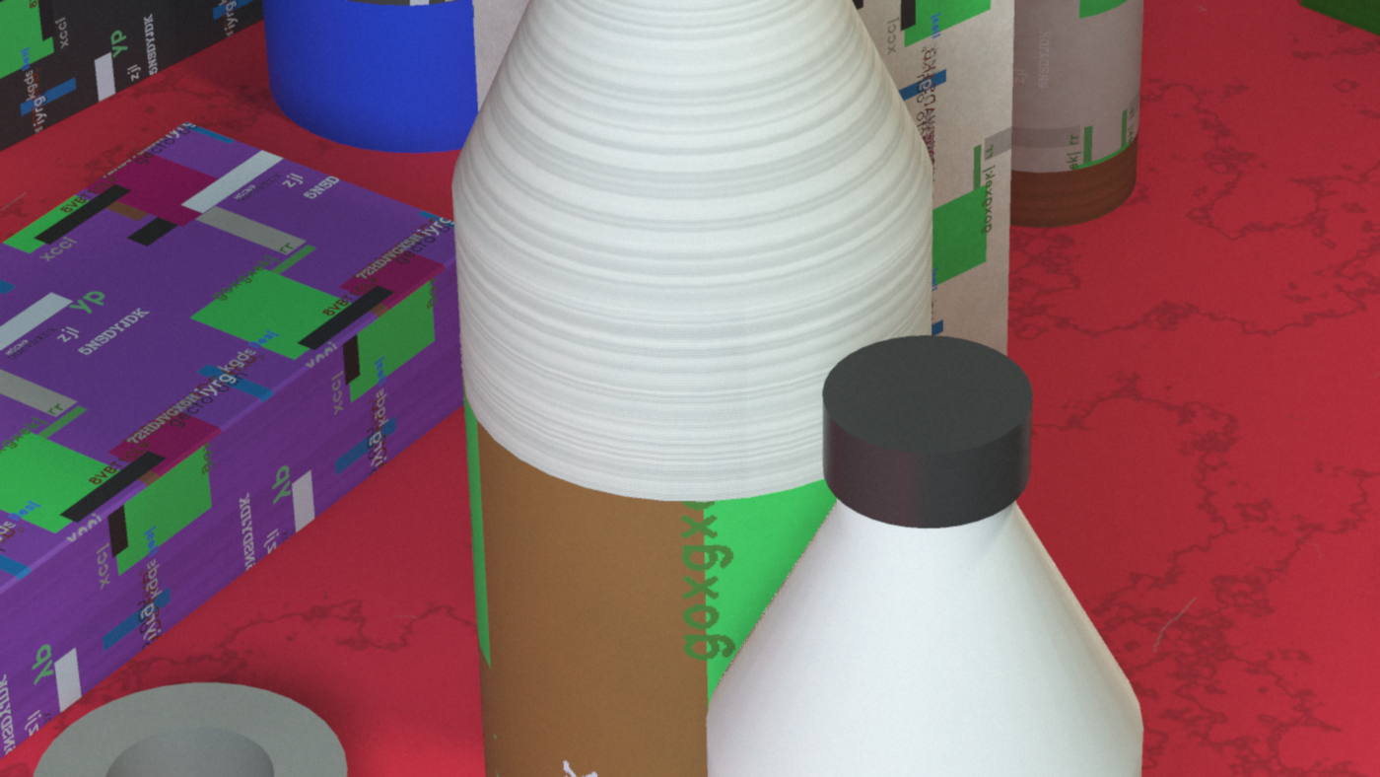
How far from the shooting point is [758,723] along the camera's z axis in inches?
26.91

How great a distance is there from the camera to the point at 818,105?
0.71 m

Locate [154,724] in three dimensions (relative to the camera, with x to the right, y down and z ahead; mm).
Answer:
(-103, 64, 893)

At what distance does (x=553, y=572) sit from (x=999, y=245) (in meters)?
0.17

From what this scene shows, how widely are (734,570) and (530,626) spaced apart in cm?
4.0

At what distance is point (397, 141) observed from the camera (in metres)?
1.10

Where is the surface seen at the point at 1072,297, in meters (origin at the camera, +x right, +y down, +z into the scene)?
(0.086, -0.020, 1.045)

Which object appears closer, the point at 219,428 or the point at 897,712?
the point at 897,712

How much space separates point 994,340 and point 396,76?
24.4 cm

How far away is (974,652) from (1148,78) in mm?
474

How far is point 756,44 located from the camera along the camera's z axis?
27.54 inches

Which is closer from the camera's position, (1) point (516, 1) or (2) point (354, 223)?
(1) point (516, 1)

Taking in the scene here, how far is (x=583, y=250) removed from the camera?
0.71m

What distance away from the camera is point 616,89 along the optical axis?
70.1 cm

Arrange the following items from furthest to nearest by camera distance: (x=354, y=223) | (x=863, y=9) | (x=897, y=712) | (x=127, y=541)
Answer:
(x=354, y=223)
(x=127, y=541)
(x=863, y=9)
(x=897, y=712)

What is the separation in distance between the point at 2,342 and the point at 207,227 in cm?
5.9

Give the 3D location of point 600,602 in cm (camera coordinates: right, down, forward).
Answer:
(-1.4, 3.4, 74.0)

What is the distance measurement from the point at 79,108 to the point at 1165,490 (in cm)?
29.6

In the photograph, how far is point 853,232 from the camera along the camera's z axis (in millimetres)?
711

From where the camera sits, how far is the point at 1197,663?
0.93m

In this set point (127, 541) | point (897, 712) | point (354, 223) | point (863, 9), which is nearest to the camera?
point (897, 712)

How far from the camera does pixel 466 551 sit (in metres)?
0.97

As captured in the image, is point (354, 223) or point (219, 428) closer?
point (219, 428)
